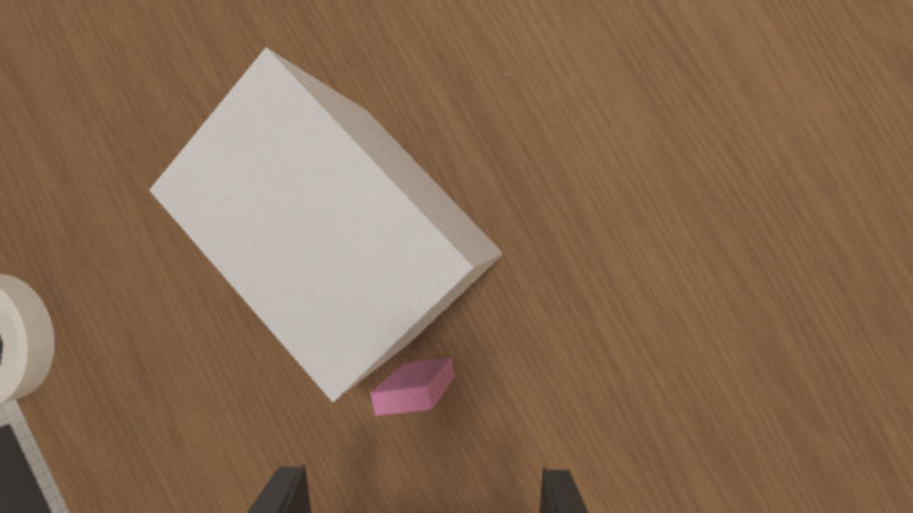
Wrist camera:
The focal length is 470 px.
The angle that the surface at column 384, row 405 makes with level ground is 1 degree.
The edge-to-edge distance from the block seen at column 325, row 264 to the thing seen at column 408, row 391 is 0.012 m.
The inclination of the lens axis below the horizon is 78 degrees.
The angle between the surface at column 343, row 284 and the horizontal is 0 degrees.
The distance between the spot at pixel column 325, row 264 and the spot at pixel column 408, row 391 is 0.079 m.
